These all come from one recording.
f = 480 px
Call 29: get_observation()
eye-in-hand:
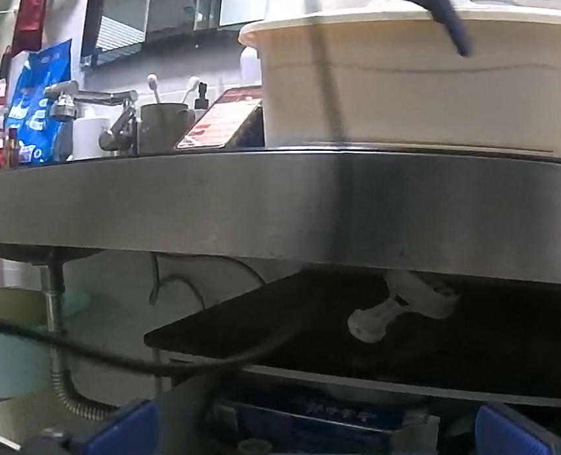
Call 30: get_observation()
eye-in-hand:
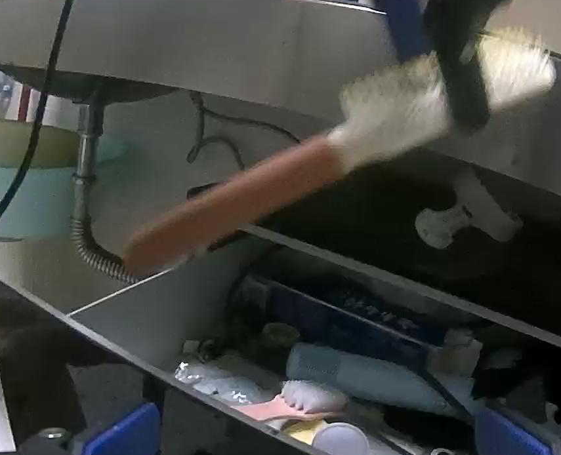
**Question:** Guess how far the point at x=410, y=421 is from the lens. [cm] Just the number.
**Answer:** 38.2

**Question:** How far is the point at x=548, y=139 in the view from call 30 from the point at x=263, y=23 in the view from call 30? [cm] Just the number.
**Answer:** 17.6

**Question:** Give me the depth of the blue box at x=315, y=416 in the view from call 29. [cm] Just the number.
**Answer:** 45.5

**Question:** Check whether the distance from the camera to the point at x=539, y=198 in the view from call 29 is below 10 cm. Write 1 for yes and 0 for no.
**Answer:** 0

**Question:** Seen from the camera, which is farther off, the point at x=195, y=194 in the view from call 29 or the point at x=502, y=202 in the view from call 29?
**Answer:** point at x=195, y=194 in the view from call 29

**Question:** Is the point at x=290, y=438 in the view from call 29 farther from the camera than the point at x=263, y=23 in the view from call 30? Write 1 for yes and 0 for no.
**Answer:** 1

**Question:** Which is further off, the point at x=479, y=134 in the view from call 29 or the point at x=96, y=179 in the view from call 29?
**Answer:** point at x=479, y=134 in the view from call 29

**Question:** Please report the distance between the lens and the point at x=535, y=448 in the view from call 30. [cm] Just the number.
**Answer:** 8.5

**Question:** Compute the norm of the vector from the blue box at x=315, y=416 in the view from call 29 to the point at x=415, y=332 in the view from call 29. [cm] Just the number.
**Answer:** 13.4

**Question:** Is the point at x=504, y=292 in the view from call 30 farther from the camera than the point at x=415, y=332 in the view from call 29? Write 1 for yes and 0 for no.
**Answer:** 0

